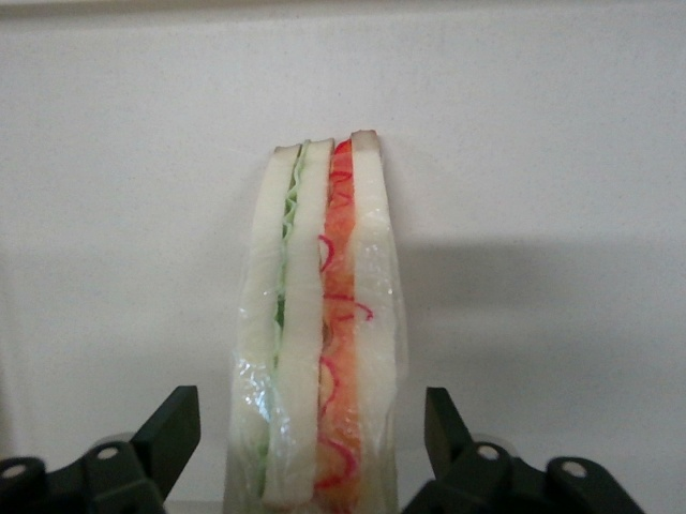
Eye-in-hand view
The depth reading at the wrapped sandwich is 4.7 in.
